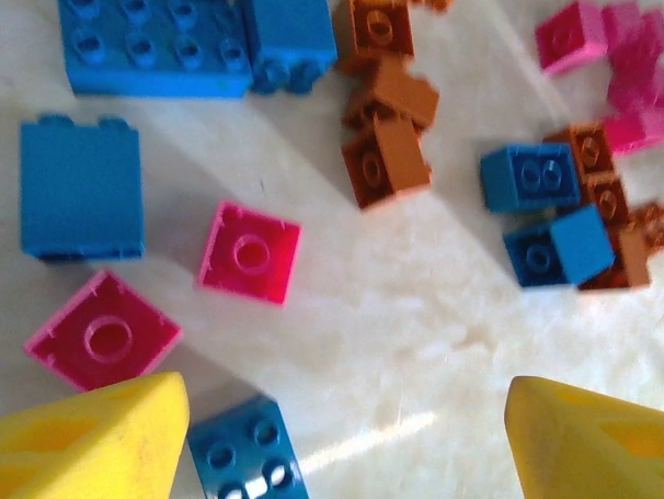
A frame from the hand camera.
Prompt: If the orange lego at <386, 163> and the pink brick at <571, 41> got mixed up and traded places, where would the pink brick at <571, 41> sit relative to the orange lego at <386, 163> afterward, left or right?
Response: left

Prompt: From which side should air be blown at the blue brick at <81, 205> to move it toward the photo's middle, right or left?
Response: left

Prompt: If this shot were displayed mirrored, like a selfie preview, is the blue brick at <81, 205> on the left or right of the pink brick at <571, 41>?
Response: right

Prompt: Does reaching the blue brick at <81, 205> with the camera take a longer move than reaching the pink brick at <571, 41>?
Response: no

